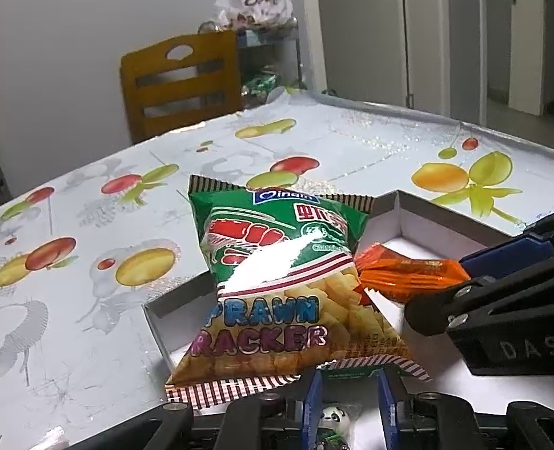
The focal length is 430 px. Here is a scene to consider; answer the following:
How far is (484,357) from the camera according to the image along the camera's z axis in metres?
0.111

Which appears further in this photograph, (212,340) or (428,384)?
(428,384)

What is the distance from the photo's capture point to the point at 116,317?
0.288 meters

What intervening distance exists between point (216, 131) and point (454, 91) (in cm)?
209.9

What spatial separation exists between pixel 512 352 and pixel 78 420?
0.225 meters

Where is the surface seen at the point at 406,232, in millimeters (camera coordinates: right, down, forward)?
(95, 5, 303)

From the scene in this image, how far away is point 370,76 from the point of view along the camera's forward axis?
257.9 cm

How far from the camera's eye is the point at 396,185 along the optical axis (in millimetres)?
388

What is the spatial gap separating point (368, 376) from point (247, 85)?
1.418 meters

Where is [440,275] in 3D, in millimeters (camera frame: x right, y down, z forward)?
(73, 22, 179)

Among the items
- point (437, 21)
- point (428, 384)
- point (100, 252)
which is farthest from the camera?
point (437, 21)

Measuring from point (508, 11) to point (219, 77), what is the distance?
2.594 m

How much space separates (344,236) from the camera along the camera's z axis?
19.6cm

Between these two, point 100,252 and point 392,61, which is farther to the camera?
point 392,61

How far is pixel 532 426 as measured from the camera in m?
0.070

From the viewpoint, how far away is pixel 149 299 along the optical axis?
302mm

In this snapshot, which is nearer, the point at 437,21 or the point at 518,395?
the point at 518,395

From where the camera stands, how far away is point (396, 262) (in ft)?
0.637

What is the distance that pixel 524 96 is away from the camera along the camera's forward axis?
2.922 metres

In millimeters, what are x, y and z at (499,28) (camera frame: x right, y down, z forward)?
(1580, -1544, 2660)

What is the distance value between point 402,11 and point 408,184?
7.419 ft

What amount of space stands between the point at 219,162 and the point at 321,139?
0.131 m

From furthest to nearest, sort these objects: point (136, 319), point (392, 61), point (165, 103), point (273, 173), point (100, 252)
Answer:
1. point (392, 61)
2. point (165, 103)
3. point (273, 173)
4. point (100, 252)
5. point (136, 319)
